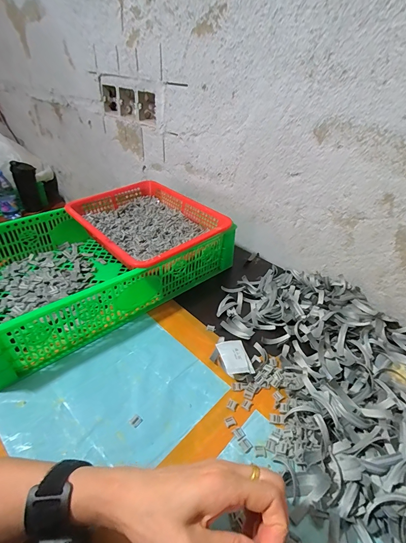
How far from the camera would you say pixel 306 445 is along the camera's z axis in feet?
1.142

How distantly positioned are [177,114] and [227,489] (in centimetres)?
72.3

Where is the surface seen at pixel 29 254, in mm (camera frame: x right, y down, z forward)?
(-352, -35, 602)

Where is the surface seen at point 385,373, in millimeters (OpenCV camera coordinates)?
(265, 147, 428)

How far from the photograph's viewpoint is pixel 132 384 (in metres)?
0.410

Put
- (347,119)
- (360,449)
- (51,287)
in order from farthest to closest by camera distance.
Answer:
(51,287)
(347,119)
(360,449)

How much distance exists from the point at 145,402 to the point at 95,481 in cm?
14.5

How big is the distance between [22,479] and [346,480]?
316 millimetres

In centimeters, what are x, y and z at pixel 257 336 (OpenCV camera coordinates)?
(8.9, 10.5, 48.1)

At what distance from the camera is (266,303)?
0.545 meters

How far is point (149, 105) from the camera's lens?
80.3 cm

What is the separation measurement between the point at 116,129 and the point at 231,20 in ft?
1.579

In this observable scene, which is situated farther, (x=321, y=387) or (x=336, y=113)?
(x=336, y=113)

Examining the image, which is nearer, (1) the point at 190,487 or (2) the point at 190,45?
(1) the point at 190,487

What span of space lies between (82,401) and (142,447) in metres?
0.103

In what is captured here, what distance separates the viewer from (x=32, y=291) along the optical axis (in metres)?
0.513

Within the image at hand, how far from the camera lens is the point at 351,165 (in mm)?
482

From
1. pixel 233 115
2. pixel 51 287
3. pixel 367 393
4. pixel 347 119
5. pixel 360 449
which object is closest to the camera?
pixel 360 449

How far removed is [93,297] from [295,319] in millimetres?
332

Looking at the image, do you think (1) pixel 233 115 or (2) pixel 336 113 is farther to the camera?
(1) pixel 233 115

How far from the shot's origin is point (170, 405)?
390 mm

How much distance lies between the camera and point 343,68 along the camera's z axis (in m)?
0.438

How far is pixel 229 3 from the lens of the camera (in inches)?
20.20
